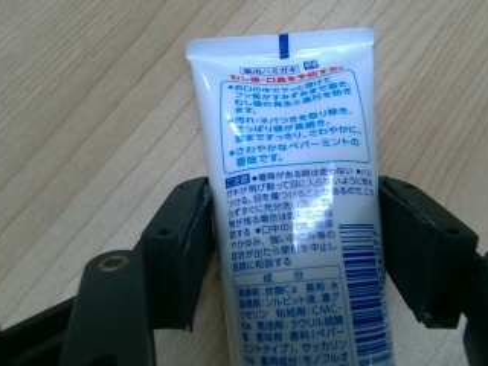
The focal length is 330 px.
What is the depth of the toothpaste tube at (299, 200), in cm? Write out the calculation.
Actual span ≈ 4.0 cm
Edge pixels: (214, 206), (378, 196)
Span in the image = √((378 - 214)² + (206 - 196)²) = 164 px
Distance from the camera = focal length × actual span / span in the image = 330 × 4.0 / 164 = 8.0 cm
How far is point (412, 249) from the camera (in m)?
0.07
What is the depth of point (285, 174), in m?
0.09
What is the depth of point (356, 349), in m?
0.07
